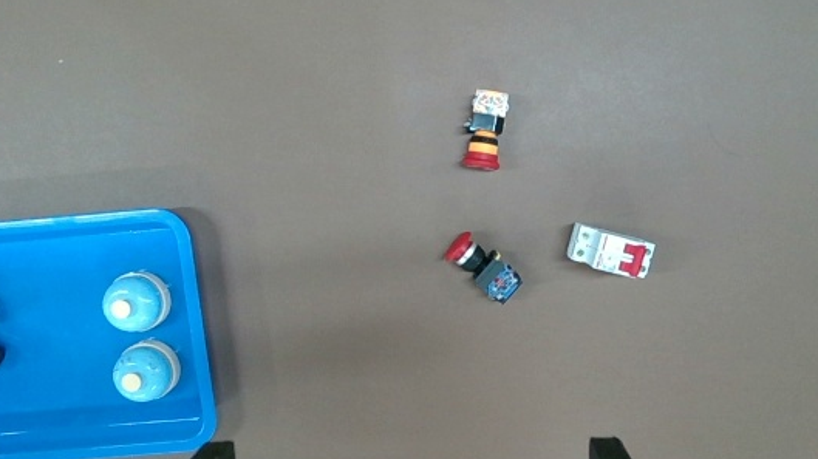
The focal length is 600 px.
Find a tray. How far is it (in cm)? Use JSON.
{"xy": [50, 407], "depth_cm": 66.7}
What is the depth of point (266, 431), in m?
0.667
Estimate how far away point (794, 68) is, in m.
0.608
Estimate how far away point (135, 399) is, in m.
0.633
